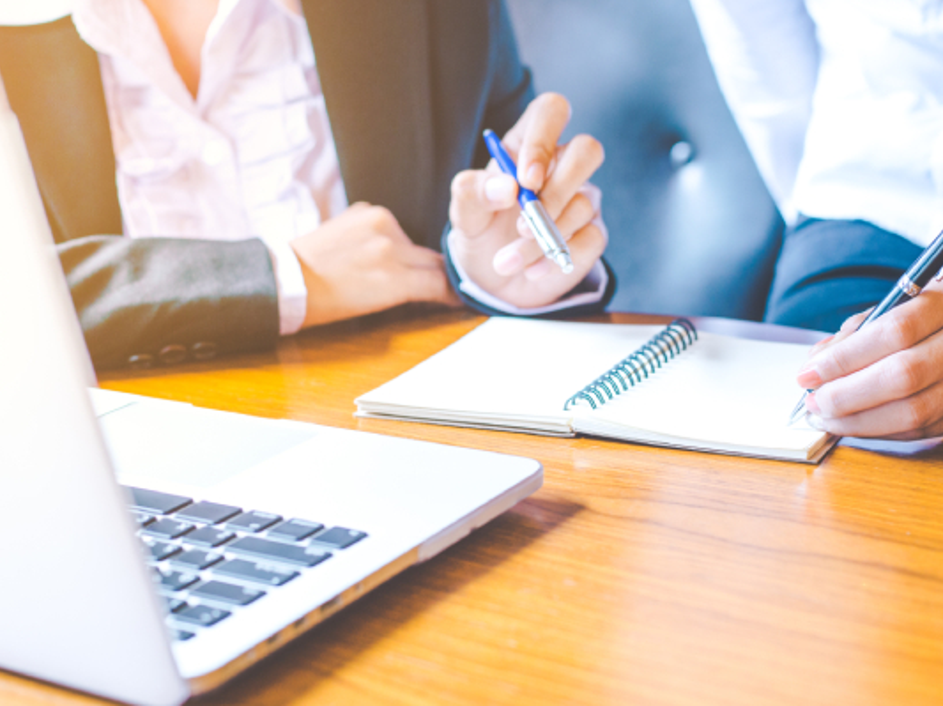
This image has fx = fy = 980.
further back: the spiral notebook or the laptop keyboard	The spiral notebook.
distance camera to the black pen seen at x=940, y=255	46.9 cm.
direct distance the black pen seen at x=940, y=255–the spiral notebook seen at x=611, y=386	17.7 cm.
